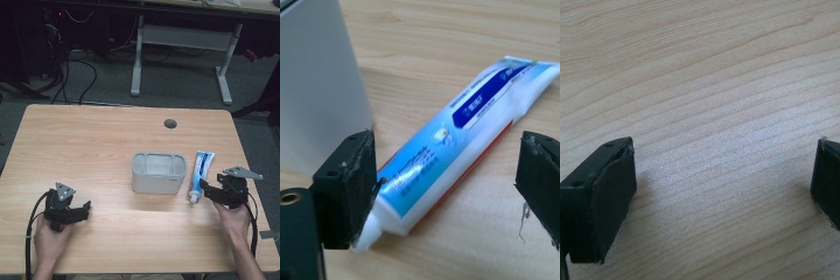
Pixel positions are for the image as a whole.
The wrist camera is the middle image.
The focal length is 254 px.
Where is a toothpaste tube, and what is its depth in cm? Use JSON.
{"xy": [460, 131], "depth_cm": 15.8}
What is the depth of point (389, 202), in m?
0.130
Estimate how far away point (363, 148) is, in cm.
9.0
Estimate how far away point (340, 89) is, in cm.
14.5
